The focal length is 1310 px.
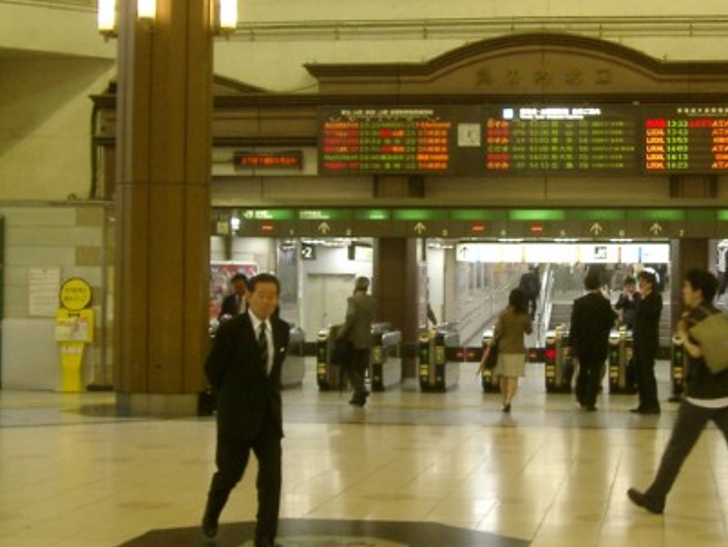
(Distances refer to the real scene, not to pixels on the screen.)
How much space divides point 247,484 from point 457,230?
8.97 meters

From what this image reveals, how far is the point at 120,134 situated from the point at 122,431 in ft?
11.1

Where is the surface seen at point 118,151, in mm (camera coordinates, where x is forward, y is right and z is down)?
(14757, -2706, -1356)

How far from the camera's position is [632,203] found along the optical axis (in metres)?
18.6

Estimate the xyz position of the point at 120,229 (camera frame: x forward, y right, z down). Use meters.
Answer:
(14.61, -2.66, -0.49)

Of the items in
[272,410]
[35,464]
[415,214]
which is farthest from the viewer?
[415,214]

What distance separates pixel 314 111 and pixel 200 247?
256 inches

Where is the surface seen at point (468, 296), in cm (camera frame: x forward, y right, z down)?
(2226, 178, 39)

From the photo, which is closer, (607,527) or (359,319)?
(607,527)

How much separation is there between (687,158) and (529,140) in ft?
7.75

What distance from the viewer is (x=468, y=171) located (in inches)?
777

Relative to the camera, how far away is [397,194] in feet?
66.1

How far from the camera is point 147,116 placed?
1442 cm

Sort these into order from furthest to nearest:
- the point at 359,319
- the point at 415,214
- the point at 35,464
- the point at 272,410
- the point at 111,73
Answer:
the point at 111,73
the point at 415,214
the point at 359,319
the point at 35,464
the point at 272,410

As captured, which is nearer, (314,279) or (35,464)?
(35,464)

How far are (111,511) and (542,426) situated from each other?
19.7ft

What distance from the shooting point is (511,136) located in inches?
770

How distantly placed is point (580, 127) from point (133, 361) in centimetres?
817

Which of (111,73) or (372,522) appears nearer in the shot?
(372,522)

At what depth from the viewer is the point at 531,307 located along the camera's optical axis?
875 inches

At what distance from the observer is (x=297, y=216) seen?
62.2ft

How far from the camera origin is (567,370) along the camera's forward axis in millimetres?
17645

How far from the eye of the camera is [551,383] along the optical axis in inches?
698
